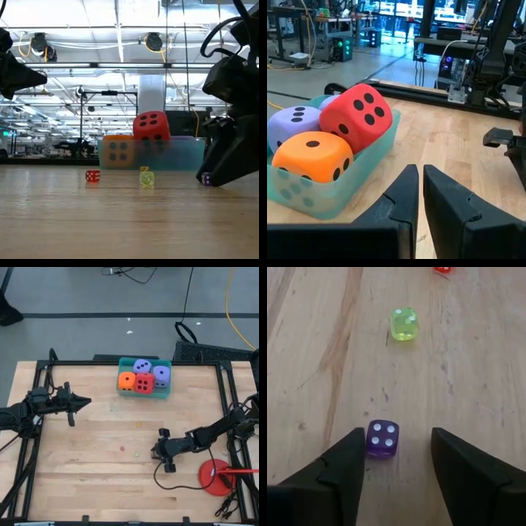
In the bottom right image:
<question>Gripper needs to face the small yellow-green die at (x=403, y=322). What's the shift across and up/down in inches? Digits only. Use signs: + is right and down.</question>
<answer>0.2, -1.9</answer>
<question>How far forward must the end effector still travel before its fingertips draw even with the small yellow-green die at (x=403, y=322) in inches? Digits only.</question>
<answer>1.5</answer>
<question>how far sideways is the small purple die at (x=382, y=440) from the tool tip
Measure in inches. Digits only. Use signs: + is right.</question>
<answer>-0.3</answer>
